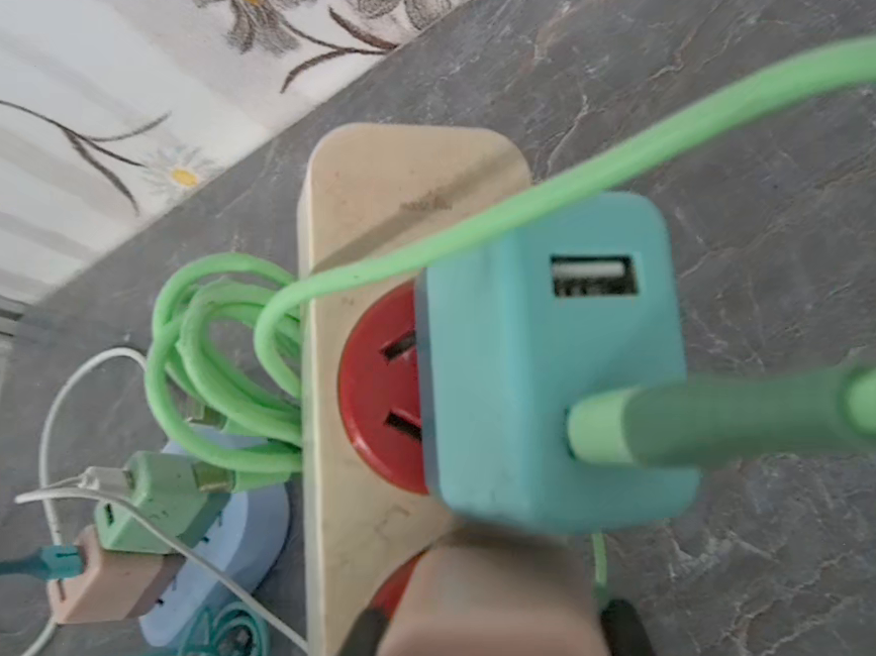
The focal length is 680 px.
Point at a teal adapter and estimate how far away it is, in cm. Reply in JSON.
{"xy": [547, 315], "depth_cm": 8.9}
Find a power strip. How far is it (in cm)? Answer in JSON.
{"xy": [392, 185], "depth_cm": 13.9}
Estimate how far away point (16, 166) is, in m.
0.551
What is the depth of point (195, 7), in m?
0.446
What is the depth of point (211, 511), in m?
0.338
